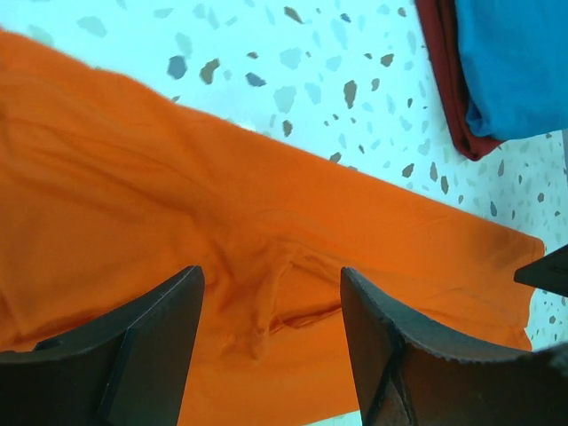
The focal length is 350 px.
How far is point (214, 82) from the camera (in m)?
0.24
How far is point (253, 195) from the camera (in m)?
0.25
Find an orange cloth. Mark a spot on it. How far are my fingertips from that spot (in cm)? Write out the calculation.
Where the fingertips would meet: at (270, 273), depth ~ 14.8 cm
Orange cloth: at (129, 186), depth ~ 21.2 cm
Forward = object depth - fingertip depth = 21.2 - 14.8 = 6.4 cm
Right of the fingertips ~ -9.1 cm
Down from the fingertips ~ -4.2 cm
Straight-line distance = sqrt(forward**2 + right**2 + down**2) = sqrt(6.4**2 + (-9.1)**2 + (-4.2)**2) = 11.9 cm
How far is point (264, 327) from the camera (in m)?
0.24
